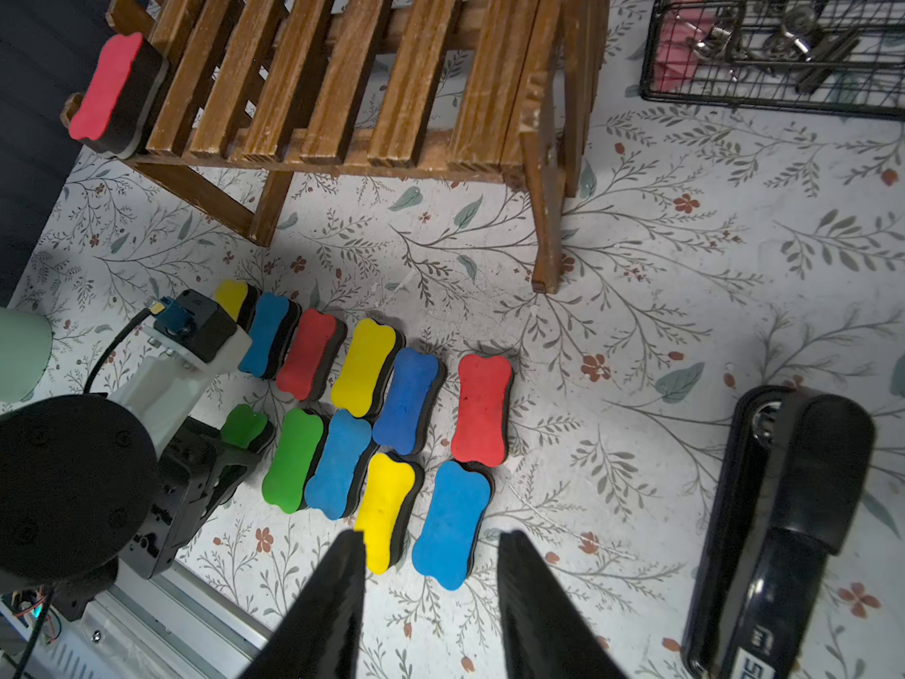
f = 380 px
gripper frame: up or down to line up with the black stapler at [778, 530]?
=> To aim directly at the black stapler at [778, 530], the end effector must shift, in its own frame, down.
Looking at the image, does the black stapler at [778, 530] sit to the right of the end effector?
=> Yes
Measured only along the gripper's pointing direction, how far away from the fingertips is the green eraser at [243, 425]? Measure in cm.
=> Measured along the approach axis, the fingertips are short of the green eraser at [243, 425] by 19.6 centimetres.
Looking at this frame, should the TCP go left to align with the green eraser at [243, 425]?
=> Yes
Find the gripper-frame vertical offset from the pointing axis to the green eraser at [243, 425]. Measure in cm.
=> The up/down offset of the green eraser at [243, 425] from the tool axis, in the gripper frame, is 12.5 centimetres down.
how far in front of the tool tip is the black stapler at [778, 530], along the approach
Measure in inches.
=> Measured along the approach axis, the fingertips are short of the black stapler at [778, 530] by 2.3 inches.
